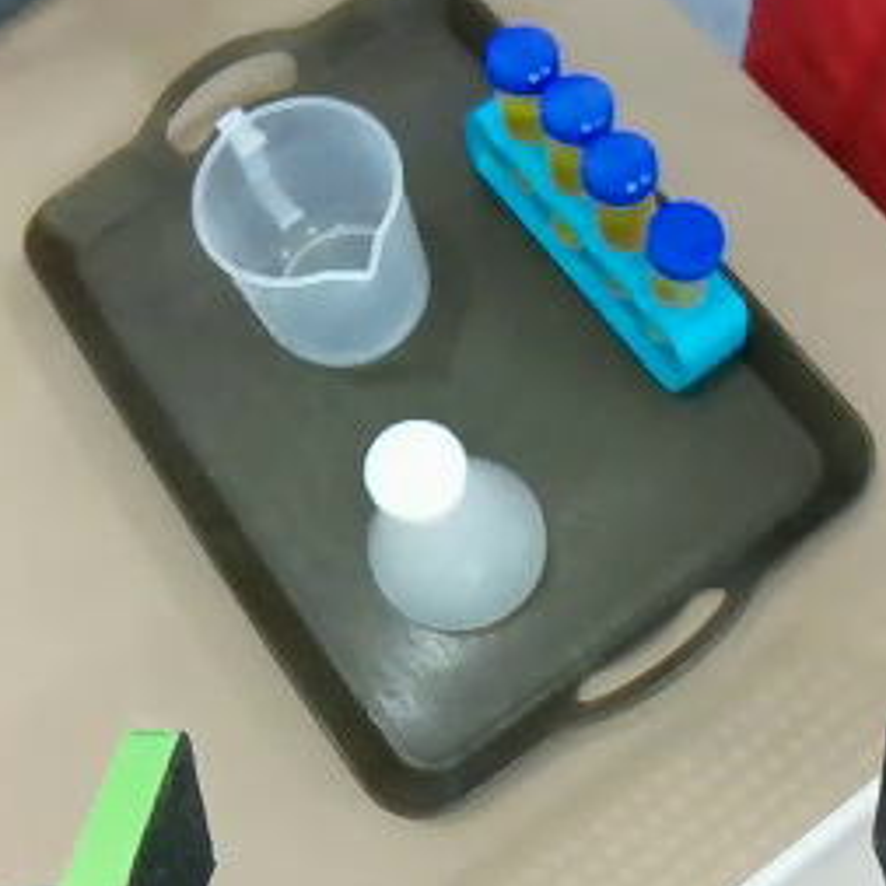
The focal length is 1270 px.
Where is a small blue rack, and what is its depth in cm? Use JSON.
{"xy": [681, 344], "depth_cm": 58.1}
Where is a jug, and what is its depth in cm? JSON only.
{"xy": [299, 208], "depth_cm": 62.4}
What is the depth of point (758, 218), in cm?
65.8
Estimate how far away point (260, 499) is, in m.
0.62
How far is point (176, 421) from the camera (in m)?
0.64
